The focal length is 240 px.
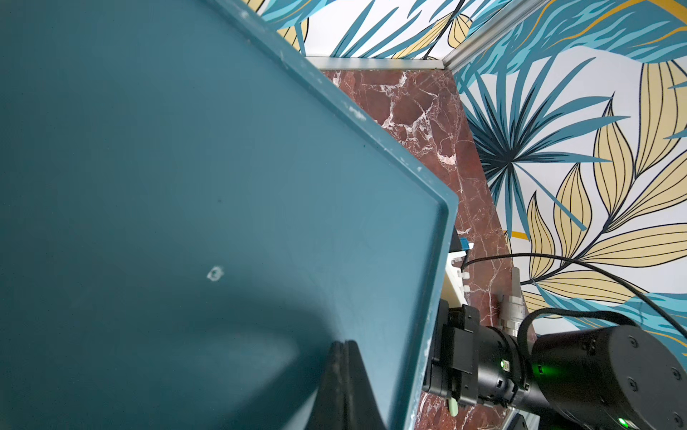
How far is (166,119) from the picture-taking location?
0.265 ft

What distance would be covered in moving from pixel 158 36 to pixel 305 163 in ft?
0.21

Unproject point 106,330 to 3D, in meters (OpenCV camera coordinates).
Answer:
(-0.062, 0.029, 0.063)

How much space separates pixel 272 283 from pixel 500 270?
0.64 m

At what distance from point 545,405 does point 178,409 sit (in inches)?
10.48

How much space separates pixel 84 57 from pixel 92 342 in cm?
7.7

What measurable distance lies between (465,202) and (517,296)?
0.25 metres

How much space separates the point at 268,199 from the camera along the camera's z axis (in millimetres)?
93

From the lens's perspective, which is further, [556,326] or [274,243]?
[556,326]

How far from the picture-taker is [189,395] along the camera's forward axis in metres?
0.07

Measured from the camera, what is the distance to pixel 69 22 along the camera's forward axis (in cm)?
7.2

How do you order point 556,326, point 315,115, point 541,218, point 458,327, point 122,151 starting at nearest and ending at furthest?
1. point 122,151
2. point 315,115
3. point 458,327
4. point 541,218
5. point 556,326

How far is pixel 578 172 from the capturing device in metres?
0.50

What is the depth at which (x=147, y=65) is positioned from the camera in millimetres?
80

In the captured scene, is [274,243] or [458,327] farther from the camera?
[458,327]

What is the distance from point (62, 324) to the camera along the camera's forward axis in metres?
0.06

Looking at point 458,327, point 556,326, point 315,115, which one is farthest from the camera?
point 556,326

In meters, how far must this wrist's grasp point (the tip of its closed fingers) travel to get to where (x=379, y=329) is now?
0.02

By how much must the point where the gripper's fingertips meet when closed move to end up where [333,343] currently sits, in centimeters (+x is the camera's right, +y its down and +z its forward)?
(-0.4, -0.5, -0.5)

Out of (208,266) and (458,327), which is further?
(458,327)

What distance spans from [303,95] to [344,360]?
0.10 meters

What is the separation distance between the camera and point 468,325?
0.19 m

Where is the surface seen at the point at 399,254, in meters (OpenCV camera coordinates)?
(0.028, 0.019, 0.119)

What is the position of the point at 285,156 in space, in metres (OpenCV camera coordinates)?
(-0.024, -0.022, 0.100)

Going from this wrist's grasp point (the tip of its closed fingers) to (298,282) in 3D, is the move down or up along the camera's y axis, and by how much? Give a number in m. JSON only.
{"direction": "up", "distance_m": 0.026}

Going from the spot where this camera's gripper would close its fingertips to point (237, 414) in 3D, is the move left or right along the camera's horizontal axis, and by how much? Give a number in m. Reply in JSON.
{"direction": "left", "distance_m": 0.033}

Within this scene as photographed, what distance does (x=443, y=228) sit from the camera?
0.14m
